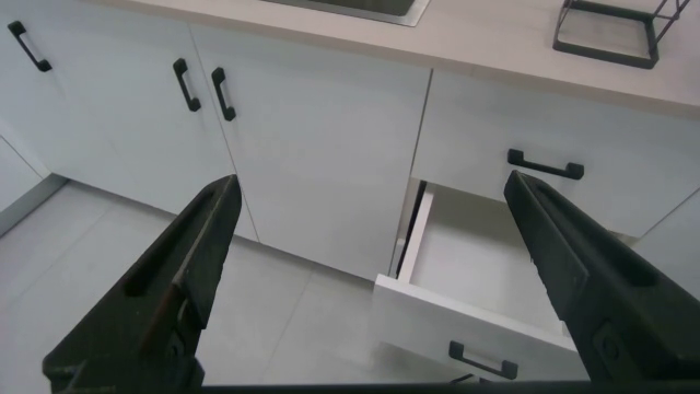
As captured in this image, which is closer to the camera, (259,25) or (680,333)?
(680,333)

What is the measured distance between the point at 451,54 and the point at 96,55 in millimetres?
679

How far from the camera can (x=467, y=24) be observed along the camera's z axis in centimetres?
52.5

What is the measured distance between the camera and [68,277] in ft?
3.656

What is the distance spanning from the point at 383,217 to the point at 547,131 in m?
0.364

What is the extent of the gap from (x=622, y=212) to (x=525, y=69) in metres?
0.296

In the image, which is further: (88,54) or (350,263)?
(350,263)

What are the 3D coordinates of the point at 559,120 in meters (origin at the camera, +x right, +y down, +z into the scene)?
(0.285, -0.105, 0.479)

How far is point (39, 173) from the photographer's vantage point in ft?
4.007

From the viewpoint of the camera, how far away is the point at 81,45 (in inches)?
27.77

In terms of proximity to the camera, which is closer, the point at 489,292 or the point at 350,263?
the point at 489,292

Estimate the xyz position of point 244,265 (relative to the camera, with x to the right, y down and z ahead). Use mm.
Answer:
(-320, 208, 1141)

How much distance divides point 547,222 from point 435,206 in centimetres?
74.0

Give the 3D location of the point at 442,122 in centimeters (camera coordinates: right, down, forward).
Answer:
(14.5, -11.7, 54.6)

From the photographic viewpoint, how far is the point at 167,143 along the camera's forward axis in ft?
2.774

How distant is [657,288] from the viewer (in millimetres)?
76

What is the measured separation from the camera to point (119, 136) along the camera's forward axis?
2.938ft

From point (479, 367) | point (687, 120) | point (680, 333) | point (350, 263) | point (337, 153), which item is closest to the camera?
point (680, 333)

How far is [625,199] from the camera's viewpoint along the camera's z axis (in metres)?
0.536

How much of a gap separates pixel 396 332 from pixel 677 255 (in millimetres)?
477

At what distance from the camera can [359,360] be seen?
972 millimetres

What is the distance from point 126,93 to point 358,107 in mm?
525

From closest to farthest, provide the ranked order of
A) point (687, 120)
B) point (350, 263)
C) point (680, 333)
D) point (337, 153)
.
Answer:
point (680, 333)
point (687, 120)
point (337, 153)
point (350, 263)
